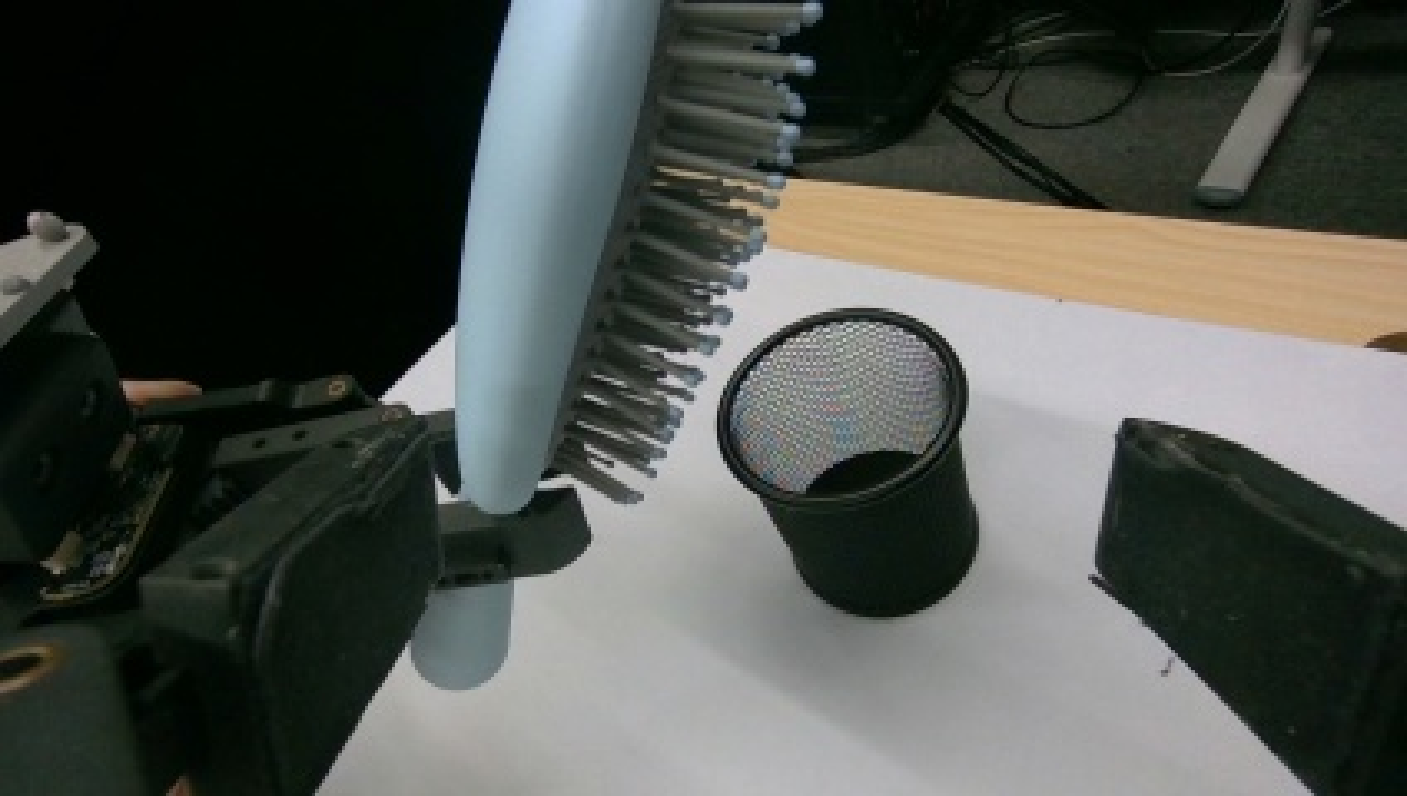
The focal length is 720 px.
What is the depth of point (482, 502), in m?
0.127
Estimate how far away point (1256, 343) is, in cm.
32.2
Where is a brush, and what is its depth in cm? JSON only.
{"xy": [598, 107], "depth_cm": 9.9}
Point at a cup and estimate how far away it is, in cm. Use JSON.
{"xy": [841, 406], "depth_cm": 30.5}
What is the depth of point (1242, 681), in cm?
7.1
